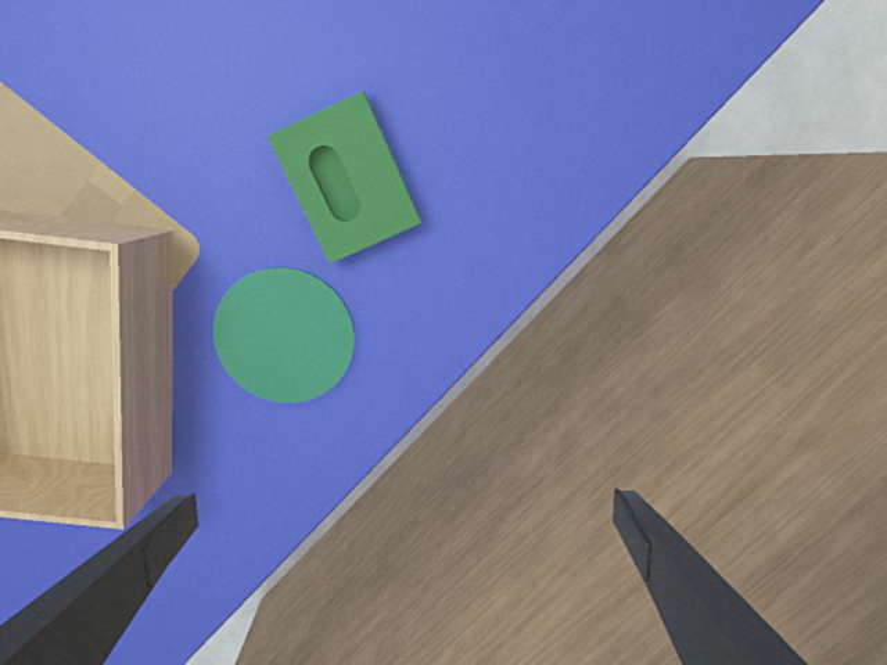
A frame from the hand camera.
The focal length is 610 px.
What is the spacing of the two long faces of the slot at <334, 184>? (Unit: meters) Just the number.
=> 0.02
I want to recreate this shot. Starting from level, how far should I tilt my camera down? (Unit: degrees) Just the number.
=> 75
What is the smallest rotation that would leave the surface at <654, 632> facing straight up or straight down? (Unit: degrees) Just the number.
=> 90
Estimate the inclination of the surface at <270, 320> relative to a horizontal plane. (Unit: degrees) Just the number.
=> 0
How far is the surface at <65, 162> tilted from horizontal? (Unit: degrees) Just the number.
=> 0
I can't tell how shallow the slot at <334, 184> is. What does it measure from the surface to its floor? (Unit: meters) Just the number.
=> 0.01
